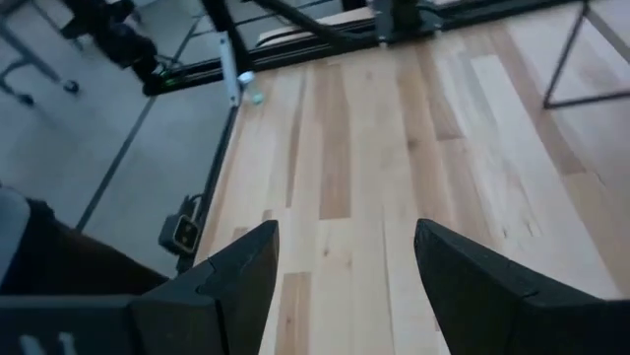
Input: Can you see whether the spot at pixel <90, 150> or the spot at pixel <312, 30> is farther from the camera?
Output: Comparing how far the spot at pixel <90, 150> and the spot at pixel <312, 30> are from the camera, the farther is the spot at pixel <90, 150>.
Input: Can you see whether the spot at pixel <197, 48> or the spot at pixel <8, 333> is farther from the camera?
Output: Comparing how far the spot at pixel <197, 48> and the spot at pixel <8, 333> are from the camera, the farther is the spot at pixel <197, 48>.
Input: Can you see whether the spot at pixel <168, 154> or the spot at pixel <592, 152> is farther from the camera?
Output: Comparing how far the spot at pixel <168, 154> and the spot at pixel <592, 152> are from the camera, the farther is the spot at pixel <168, 154>.
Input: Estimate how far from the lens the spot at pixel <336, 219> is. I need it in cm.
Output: Measured from the camera, the spot at pixel <336, 219> is 44.2 cm away.
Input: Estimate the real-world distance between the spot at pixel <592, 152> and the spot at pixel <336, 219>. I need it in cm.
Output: Measured point to point, the spot at pixel <592, 152> and the spot at pixel <336, 219> are 33.7 cm apart.
